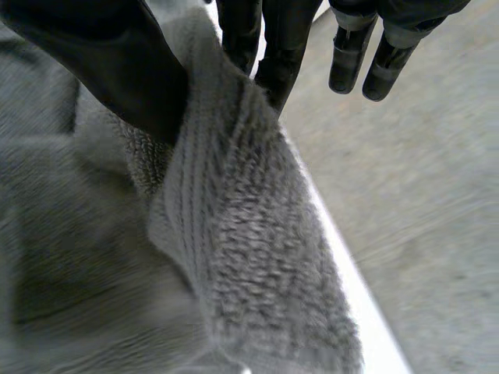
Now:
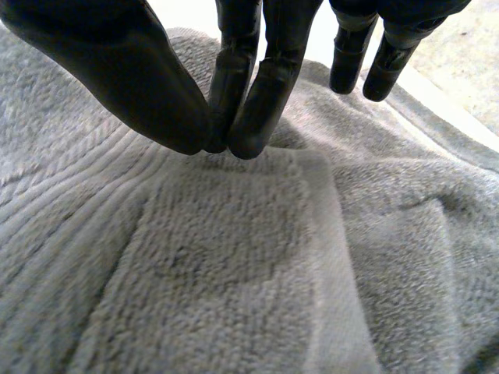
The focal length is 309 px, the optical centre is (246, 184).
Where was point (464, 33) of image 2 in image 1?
[347, 153]
